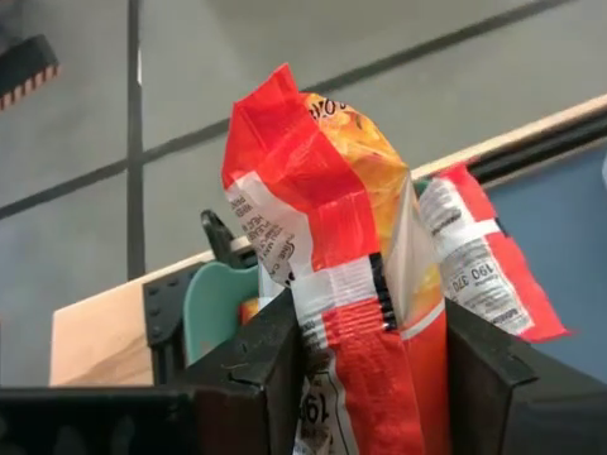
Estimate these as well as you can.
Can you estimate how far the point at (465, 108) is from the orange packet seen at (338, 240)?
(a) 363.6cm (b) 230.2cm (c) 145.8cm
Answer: c
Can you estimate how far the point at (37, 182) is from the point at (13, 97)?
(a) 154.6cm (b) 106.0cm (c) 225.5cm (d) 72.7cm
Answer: d
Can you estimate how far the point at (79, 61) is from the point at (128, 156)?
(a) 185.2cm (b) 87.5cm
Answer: b
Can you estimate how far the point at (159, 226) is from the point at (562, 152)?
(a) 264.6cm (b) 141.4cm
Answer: b
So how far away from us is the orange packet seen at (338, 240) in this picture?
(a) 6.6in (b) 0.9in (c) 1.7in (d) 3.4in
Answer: d
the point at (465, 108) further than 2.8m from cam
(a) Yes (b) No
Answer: b
